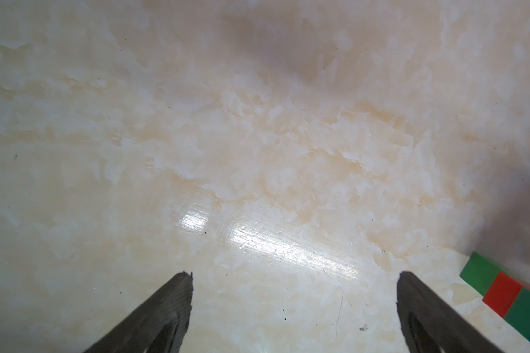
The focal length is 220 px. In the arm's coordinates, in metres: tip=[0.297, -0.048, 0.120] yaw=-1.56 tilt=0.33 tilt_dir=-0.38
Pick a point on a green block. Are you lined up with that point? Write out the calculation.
Green block: pixel (528, 310)
Going straight down, the gripper lands at: (275, 201)
Offset right in the image ≈ 0.199 m
Offset up in the image ≈ -0.073 m
Image right, in the arm's axes = (cos(yaw), sin(yaw)) = (cos(-1.56), sin(-1.56)) = (0.011, -1.000)
Image up, in the arm's axes = (-sin(yaw), cos(yaw)) = (1.000, 0.011)
Move = offset right * image right + offset up * image up = 0.199 * (0.011, -1.000) + (-0.073) * (1.000, 0.011) = (-0.071, -0.200) m
Target = tip + move = (0.297, -0.048) + (-0.071, -0.200) = (0.226, -0.248) m
Length of the move = sqrt((-0.071)^2 + (-0.200)^2) = 0.212 m
Lined up (within 0.02 m)? 0.212 >= 0.02, so no
